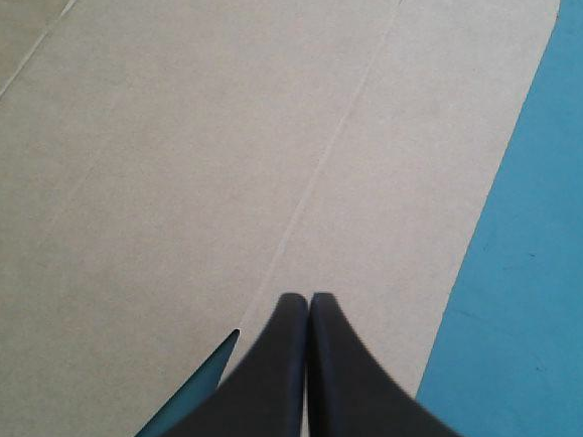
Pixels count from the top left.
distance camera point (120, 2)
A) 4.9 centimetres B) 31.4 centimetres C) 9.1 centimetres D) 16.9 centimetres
B
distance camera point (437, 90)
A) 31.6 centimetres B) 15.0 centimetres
A
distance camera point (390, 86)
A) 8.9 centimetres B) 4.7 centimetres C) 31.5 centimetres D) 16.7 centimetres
C
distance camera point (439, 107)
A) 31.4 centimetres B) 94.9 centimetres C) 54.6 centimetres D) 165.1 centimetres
A
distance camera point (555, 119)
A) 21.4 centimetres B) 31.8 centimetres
B
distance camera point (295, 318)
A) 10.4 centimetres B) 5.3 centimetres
A
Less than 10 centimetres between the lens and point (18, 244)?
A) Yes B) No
B
